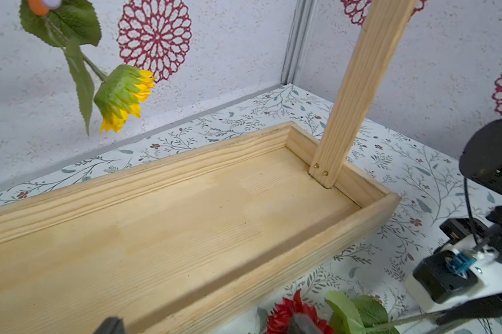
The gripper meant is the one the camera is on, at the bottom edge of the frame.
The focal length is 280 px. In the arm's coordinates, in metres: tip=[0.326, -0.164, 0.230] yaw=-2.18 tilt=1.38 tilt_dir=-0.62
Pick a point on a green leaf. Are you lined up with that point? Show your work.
Green leaf: pixel (81, 76)
Going straight down, the gripper lands: below the image
Offset right in the image ≈ -0.130 m
Offset up in the image ≈ 0.232 m
Image right, in the arm's axes = (cos(yaw), sin(yaw)) = (cos(-2.18), sin(-2.18)) = (-0.572, -0.820)
Image up, in the arm's axes = (-sin(yaw), cos(yaw)) = (0.820, -0.572)
Move = offset right × image right + offset up × image up = -0.130 × (-0.572, -0.820) + 0.232 × (0.820, -0.572) = (0.265, -0.026) m
Goal = tip + move = (0.326, -0.164) + (0.265, -0.026) = (0.591, -0.190) m
Length of the move = √(0.265² + (-0.026)²) = 0.266 m
Lined up (within 0.02 m)? 0.266 ≥ 0.02, so no
